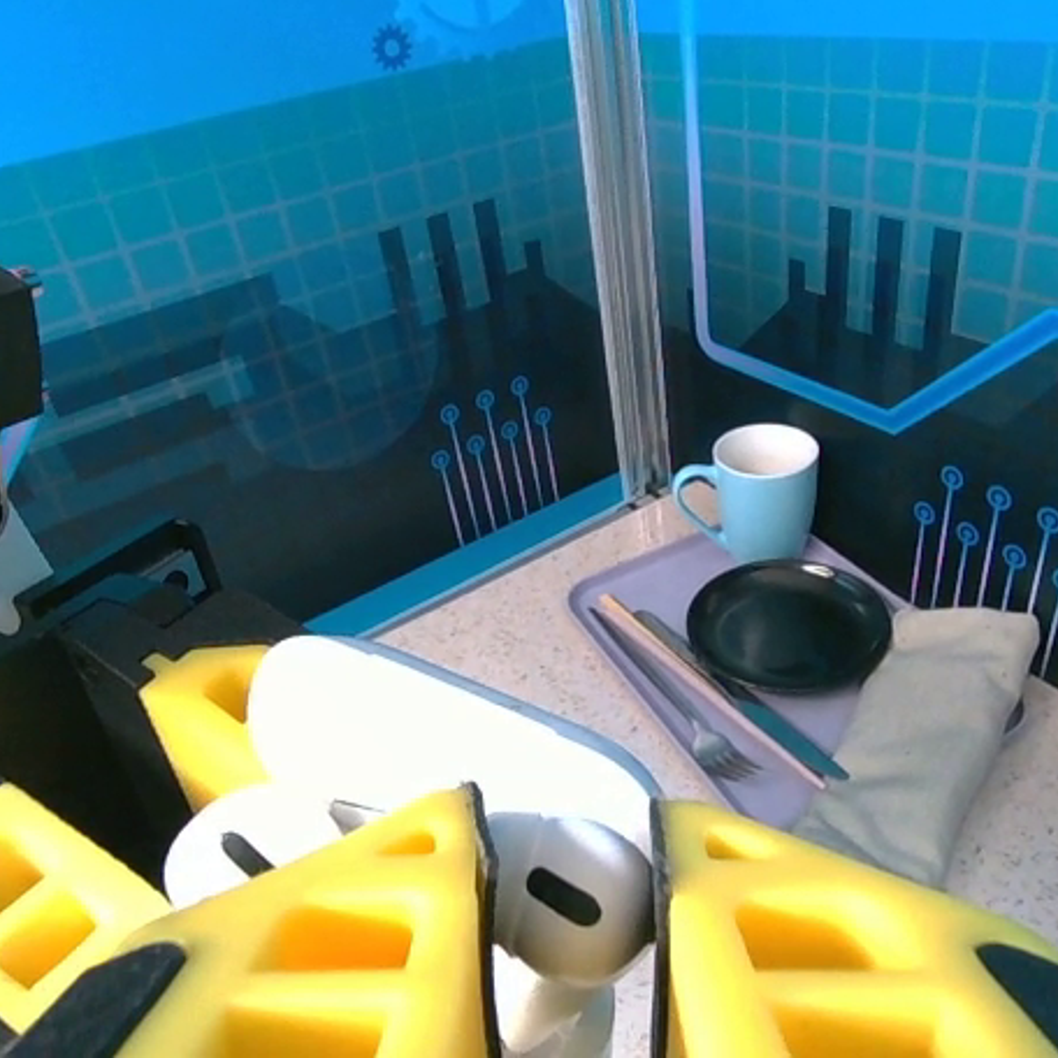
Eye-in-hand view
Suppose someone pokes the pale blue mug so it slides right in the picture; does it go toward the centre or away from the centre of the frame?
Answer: away from the centre
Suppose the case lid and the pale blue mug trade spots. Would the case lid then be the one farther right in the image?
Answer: yes
